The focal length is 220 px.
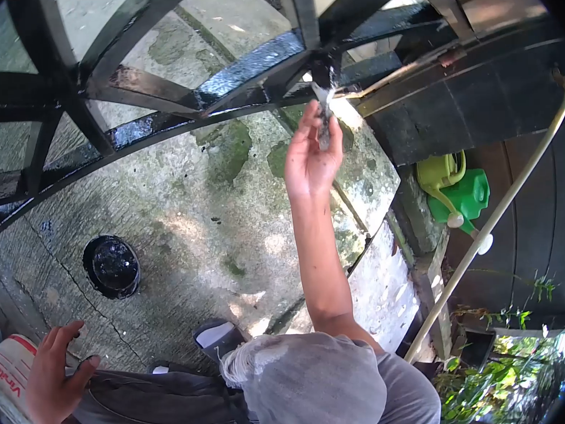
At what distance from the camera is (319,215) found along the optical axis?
1.036 ft

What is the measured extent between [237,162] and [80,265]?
474 mm

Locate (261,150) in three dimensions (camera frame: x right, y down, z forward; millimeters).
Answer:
(-46, -136, 479)

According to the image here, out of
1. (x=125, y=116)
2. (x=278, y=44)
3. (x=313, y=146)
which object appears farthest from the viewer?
(x=125, y=116)

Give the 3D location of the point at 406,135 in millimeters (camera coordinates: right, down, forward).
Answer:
(369, -225, 555)

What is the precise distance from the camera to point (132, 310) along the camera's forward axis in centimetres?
41.5

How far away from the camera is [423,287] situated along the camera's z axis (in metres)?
0.896

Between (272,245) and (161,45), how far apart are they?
592mm

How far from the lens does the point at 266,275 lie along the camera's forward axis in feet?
1.707

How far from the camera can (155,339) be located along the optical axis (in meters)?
0.435

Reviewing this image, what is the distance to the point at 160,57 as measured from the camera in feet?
1.265

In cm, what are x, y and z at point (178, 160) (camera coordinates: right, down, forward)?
(-22.3, -11.2, 43.3)

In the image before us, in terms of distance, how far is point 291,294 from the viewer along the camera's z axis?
1.790 ft

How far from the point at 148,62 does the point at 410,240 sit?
3.816ft

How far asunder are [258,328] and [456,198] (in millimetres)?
810

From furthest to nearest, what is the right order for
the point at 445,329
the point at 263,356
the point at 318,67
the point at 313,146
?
the point at 445,329 > the point at 313,146 > the point at 318,67 > the point at 263,356

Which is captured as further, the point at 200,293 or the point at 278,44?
the point at 200,293

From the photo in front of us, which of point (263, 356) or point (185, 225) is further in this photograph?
point (185, 225)

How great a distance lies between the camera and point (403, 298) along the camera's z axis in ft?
2.970

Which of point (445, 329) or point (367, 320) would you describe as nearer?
point (367, 320)

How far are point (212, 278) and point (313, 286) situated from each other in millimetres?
258

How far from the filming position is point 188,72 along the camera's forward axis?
1.352 feet

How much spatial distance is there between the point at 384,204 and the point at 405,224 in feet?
1.133
